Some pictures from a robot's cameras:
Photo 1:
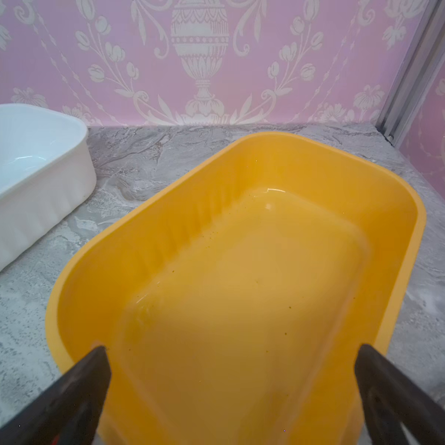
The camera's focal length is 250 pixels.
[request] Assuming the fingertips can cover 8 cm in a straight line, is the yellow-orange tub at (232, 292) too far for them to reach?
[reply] Yes
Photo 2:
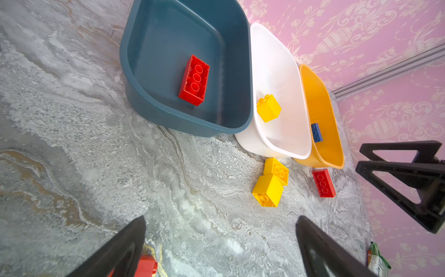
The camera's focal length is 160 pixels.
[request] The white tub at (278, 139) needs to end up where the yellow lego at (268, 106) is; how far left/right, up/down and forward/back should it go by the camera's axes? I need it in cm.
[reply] 3.6 to the left / 6.0 up / 3.9 back
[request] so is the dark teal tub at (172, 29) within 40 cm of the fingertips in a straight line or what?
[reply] Yes
